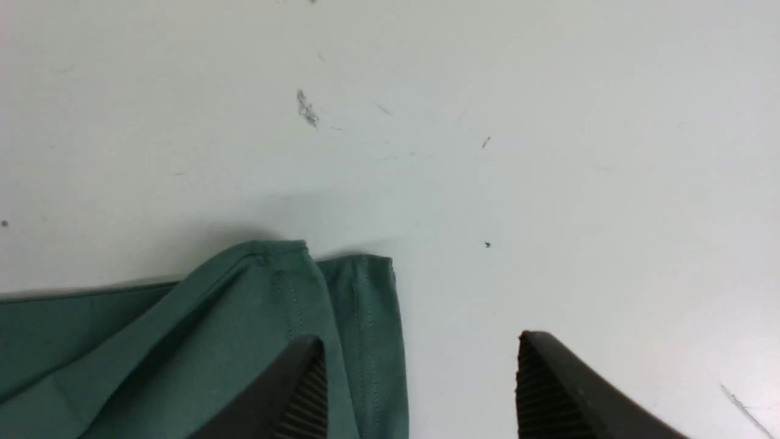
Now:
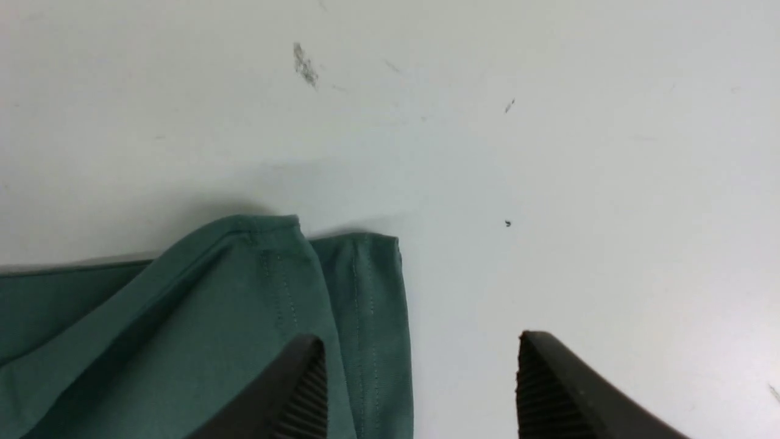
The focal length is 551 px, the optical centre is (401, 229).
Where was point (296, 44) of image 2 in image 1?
[299, 91]
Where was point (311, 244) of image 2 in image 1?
[317, 264]
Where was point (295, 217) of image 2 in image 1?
[303, 241]
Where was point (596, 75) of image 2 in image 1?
[561, 114]
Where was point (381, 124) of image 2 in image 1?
[376, 159]
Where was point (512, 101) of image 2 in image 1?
[489, 137]
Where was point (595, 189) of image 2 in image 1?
[563, 212]
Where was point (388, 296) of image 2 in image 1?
[384, 309]
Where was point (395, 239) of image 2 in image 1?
[389, 259]
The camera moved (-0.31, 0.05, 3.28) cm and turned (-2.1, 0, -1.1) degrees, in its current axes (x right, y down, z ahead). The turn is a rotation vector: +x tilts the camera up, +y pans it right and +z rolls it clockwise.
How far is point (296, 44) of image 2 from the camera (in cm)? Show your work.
Same point in image 1: (299, 91)
Lens distortion: small
Without the rotation = (299, 91) rotated by (2.1, 0, 1.1) degrees = (301, 67)
Disparity in y = 67 − 44 = 23 px
Pixels from centre = 67 − 229 = -162 px
Depth = (focal length × move down − pixels from centre × move ahead) / disparity = (551 × 0.05 − (-162) × 3.28) / 23 = (27.55 − (-531.36)) / 23 = 558.91 / 23 = 24.3 cm
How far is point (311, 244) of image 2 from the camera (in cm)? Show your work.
Same point in image 1: (317, 264)
Lens distortion: small
Without the rotation = (317, 264) rotated by (2.1, 0, 1.1) degrees = (317, 242)
Disparity in x = 317 − 311 = 6 px, too small to triangulate
Estimated depth ≈ 23.1 cm
